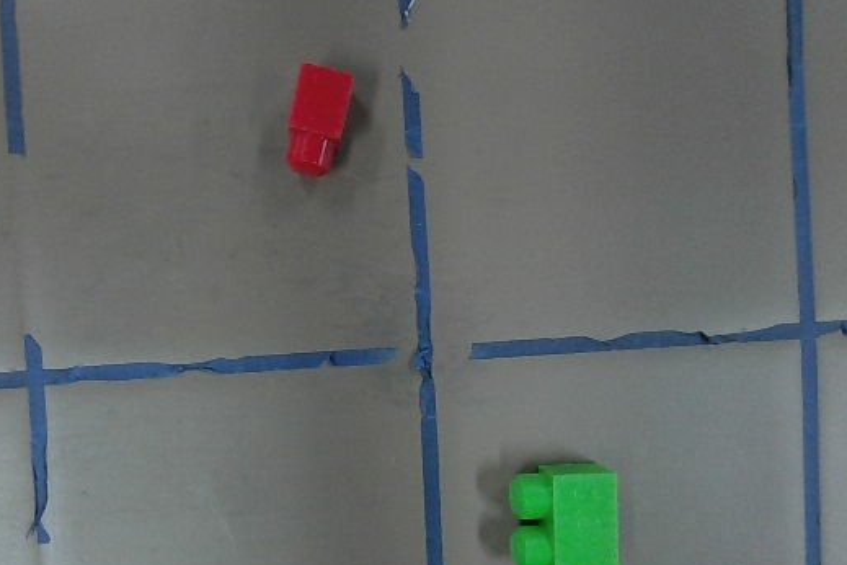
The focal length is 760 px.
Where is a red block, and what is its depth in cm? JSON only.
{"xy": [319, 120], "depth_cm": 42.5}
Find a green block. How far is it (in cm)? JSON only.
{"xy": [567, 521], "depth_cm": 43.9}
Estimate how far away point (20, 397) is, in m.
0.46
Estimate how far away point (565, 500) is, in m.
0.44
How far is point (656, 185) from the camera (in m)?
0.46
